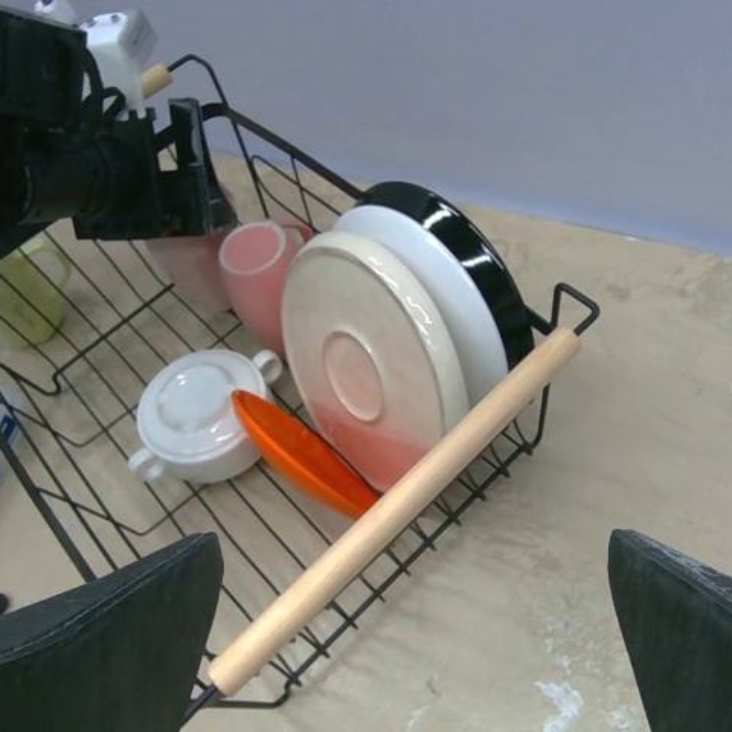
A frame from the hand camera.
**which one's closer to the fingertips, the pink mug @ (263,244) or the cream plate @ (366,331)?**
The cream plate

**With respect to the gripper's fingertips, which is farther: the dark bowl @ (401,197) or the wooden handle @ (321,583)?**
The dark bowl

